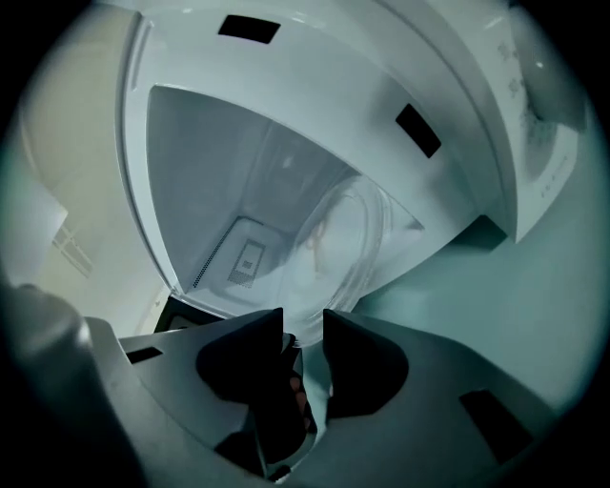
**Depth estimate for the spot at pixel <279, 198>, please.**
Around 13.9 inches.

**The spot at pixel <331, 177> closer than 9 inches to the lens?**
No.

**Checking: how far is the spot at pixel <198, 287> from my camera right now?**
Around 8.6 inches.

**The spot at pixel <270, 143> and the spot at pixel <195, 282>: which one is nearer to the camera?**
The spot at pixel <195, 282>.

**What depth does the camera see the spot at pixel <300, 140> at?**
Around 9.9 inches.

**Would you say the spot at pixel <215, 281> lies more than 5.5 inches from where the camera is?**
Yes.

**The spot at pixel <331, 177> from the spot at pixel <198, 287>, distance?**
Around 13.7 inches.

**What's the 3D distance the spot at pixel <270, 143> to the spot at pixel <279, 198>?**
Around 5.3 inches.

